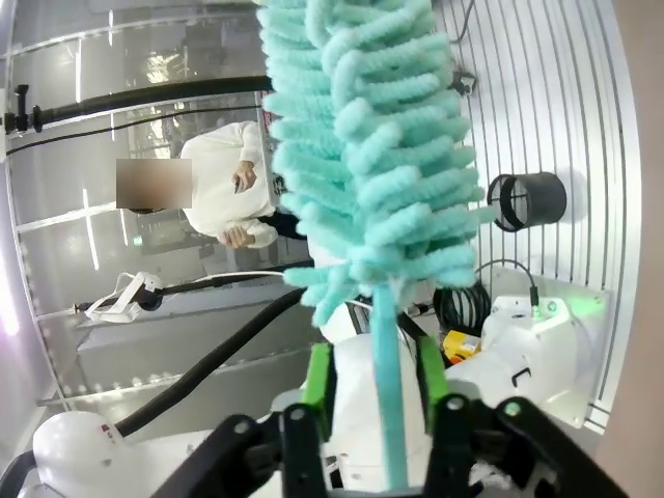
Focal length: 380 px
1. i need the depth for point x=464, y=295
65.3 cm
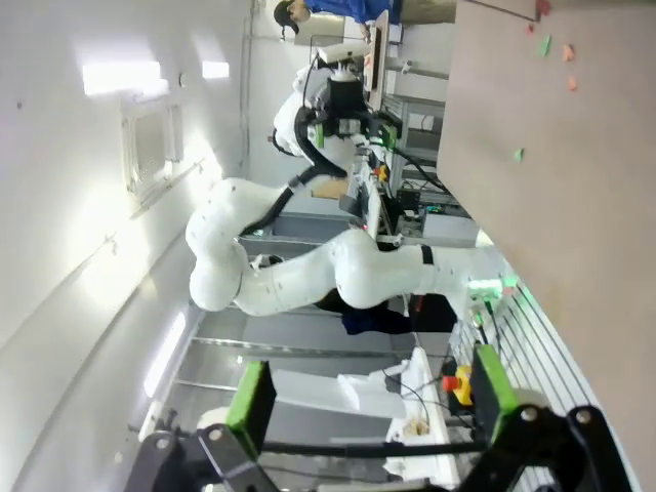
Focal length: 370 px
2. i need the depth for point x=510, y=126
50.5 cm
